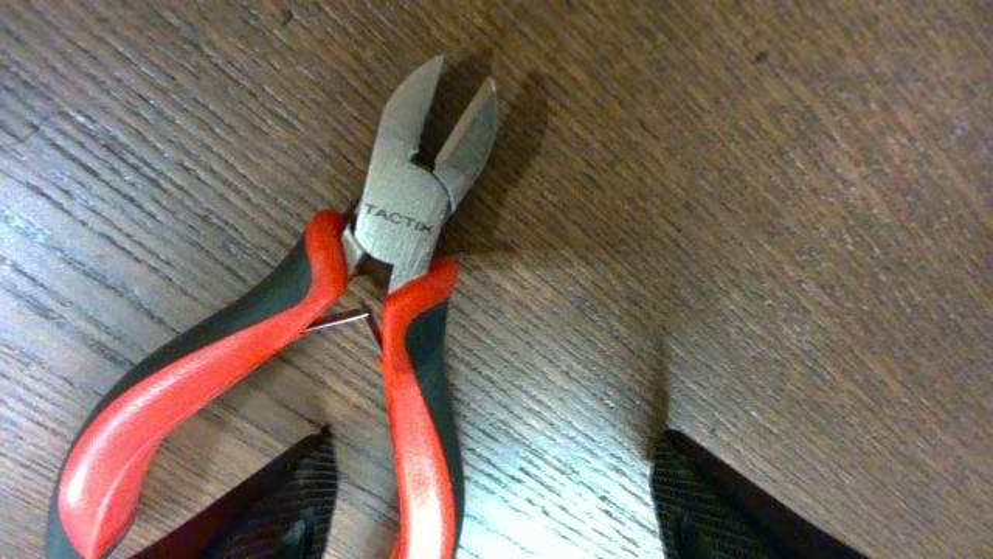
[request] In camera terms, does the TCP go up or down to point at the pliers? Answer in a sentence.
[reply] Judging by the wrist camera, the tool tip reaches alignment with the pliers by moving up.
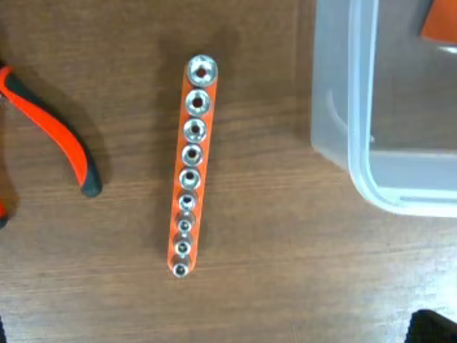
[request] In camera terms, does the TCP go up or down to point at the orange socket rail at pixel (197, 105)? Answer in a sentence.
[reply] Judging by the wrist camera, the tool tip reaches alignment with the orange socket rail by moving up.
